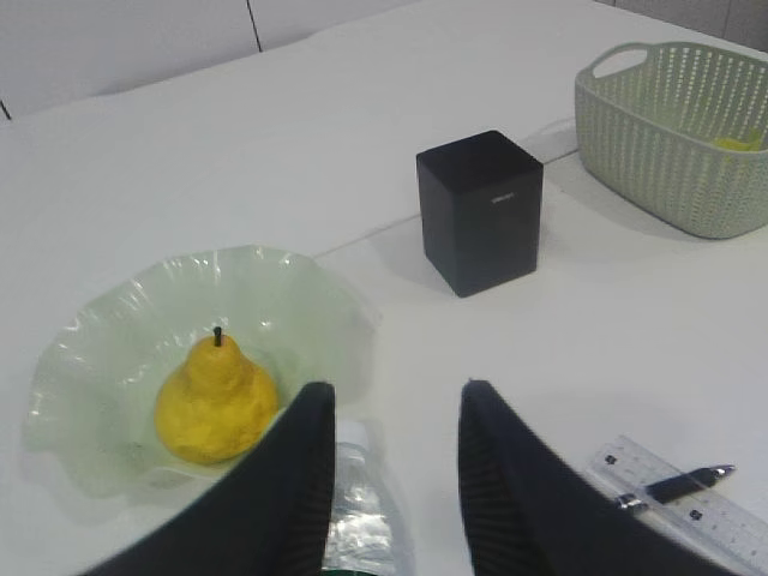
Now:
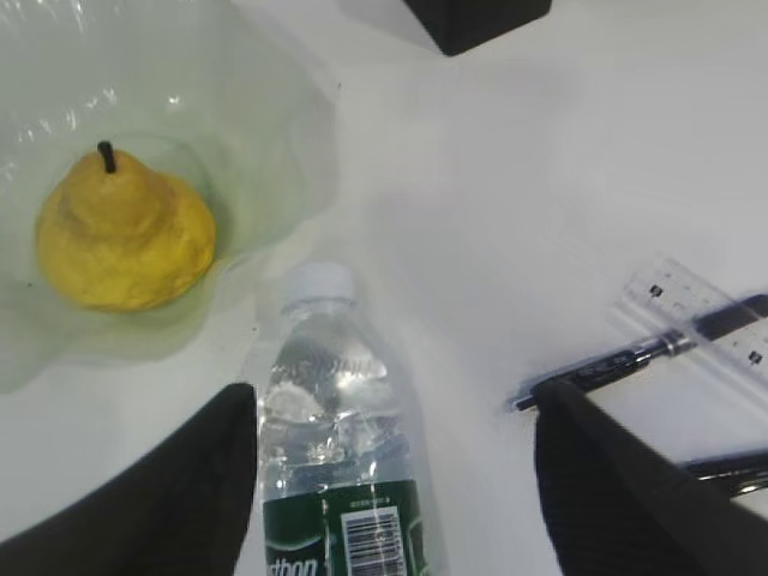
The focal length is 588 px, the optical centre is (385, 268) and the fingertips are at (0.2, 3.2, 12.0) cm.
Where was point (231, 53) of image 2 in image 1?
[308, 290]
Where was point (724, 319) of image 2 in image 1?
[672, 486]
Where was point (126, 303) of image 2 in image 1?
[204, 447]
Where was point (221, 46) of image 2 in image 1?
[302, 286]
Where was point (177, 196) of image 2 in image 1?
[254, 371]
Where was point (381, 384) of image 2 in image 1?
[383, 523]
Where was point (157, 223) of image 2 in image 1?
[239, 386]
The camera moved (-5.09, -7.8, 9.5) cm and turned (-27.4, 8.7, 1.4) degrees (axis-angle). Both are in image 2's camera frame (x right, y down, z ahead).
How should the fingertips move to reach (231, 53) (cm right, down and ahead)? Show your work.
In image 1: (308, 290)
Lens distortion: small
Corrected for the turn = (308, 290) rotated by (27.4, -8.7, -1.4) degrees = (196, -11)
Disparity in y = -11 − 53 = -64 px
Pixels from centre = -11 − 268 = -279 px
Depth = (focal length × move down − pixels from centre × move ahead) / disparity = (588 × (-7.8) − (-279) × 9.5) / (-64) = (-4586.4 − (-2650.5)) / (-64) = -1935.9 / (-64) = 30.2 cm
Right of the camera = (x − centre x) × depth / focal length = (231 − 385) × 30.2 / 588 = -7.9 cm
Down from the camera = (y − centre y) × depth / focal length = (53 − 268) × 30.2 / 588 = -11.0 cm
Offset = (right, down, depth) − fingertips = (-7.9, -11.0, 30.2) − (0.2, 3.2, 12.0) = (-8.1, -14.2, 18.2) cm
Is that point where the fingertips would close? no
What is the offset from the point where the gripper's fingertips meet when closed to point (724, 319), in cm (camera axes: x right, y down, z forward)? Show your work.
In image 1: (672, 486)
Lens distortion: small
Corrected for the turn = (672, 486) rotated by (27.4, -8.7, -1.4) degrees = (557, 186)
Disparity in x = 557 − 724 = -167 px
Pixels from centre = 557 − 385 = 172 px
Depth = (focal length × move right − pixels from centre × move ahead) / disparity = (588 × (-5.09) − 172 × 9.5) / (-167) = (-2992.92 − 1634) / (-167) = -4626.92 / (-167) = 27.7 cm
Right of the camera ≈ 15.8 cm
Down from the camera ≈ 2.4 cm
Offset = (right, down, depth) − fingertips = (15.8, 2.4, 27.7) − (0.2, 3.2, 12.0) = (15.6, -0.8, 15.7) cm
Is that point where the fingertips would close? no
